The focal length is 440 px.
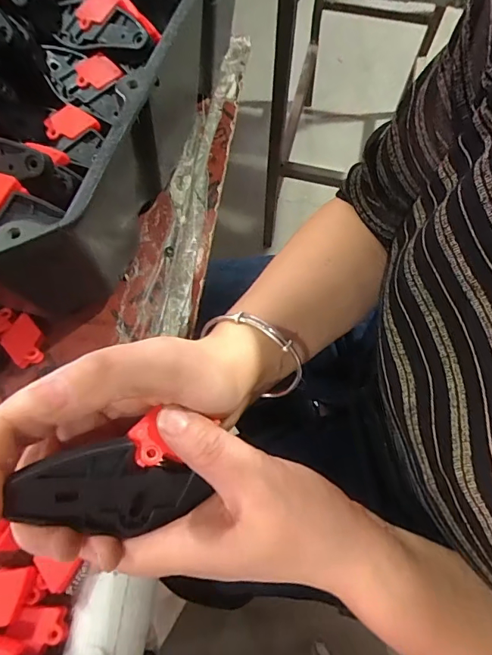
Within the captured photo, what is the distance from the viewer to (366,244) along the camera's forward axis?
314 millimetres

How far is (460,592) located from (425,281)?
15.6cm

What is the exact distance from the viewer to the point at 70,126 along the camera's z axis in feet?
1.20

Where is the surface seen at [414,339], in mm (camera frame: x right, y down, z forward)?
(97, 7, 254)

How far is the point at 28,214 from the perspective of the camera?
0.895 feet

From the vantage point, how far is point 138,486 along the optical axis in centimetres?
20.1

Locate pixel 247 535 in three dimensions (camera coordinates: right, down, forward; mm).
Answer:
(0, 89, 188)

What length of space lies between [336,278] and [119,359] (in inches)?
6.71

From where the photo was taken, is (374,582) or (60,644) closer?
(374,582)

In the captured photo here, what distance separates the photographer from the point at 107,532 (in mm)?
194

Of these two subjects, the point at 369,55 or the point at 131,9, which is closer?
the point at 131,9

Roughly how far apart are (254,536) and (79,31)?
0.42 meters

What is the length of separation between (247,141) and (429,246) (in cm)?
131.8

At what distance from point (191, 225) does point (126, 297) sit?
9.3 centimetres

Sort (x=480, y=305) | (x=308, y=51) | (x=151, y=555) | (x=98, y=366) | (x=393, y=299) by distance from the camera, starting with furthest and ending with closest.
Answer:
1. (x=308, y=51)
2. (x=393, y=299)
3. (x=480, y=305)
4. (x=151, y=555)
5. (x=98, y=366)

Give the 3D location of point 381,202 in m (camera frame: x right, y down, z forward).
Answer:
(0.090, -0.083, 0.292)

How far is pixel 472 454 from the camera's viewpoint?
209mm

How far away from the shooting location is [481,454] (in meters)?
0.21

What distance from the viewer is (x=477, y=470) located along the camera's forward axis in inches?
8.00

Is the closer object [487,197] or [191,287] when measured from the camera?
[487,197]

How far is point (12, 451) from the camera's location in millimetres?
182

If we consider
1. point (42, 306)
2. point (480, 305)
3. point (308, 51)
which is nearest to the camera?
point (480, 305)

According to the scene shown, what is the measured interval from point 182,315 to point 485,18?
0.891 feet
